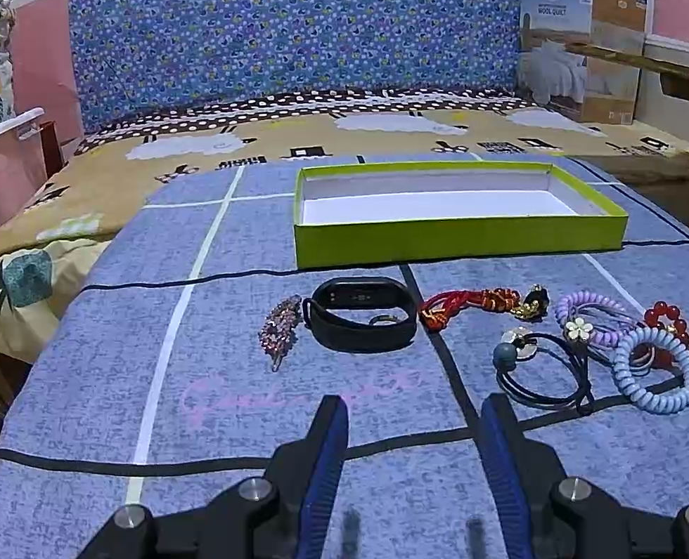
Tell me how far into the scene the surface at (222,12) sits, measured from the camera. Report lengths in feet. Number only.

4.1

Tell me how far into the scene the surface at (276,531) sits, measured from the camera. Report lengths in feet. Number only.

0.2

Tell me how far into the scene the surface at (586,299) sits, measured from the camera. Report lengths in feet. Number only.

0.9

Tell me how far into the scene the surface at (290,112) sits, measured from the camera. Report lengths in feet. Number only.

4.1

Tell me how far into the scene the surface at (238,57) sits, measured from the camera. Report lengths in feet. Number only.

4.4

